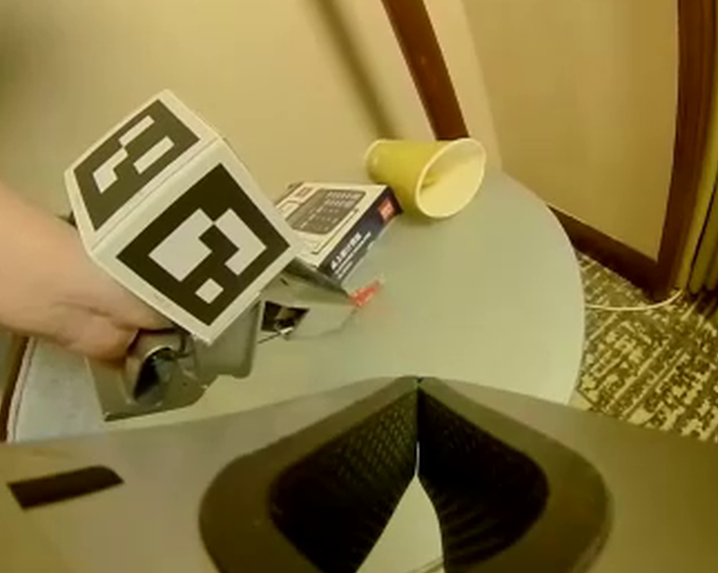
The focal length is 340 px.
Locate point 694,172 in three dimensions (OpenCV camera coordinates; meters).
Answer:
(0.588, -0.169, 0.391)

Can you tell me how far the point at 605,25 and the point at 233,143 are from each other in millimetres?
795

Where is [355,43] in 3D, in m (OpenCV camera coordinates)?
(-0.025, -0.546, 0.637)

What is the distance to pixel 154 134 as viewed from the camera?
0.374ft

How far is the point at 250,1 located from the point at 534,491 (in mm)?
814

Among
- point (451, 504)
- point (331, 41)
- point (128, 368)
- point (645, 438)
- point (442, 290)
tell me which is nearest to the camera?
point (645, 438)

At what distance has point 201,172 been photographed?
0.114 metres

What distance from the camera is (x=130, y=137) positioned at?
0.114 meters

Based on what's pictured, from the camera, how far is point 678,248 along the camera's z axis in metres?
0.524

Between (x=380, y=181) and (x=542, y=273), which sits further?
(x=380, y=181)

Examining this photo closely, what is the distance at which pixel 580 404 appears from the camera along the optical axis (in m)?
0.622

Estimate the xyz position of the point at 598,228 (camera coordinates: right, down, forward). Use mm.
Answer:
(620, -126, 729)

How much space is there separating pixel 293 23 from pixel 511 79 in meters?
0.546

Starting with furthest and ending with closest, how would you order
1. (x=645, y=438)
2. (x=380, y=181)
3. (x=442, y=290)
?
1. (x=380, y=181)
2. (x=442, y=290)
3. (x=645, y=438)

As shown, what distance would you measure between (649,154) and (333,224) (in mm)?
607

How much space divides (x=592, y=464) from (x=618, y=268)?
91.4 cm

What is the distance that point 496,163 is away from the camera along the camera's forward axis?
37.78 inches

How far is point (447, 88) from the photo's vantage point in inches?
18.93

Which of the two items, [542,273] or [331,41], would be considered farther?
[331,41]

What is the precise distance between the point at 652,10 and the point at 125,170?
0.652m

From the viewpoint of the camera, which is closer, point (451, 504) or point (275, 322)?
point (451, 504)

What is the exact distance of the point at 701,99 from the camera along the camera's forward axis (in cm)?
29.6

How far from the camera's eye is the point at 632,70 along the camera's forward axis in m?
0.376
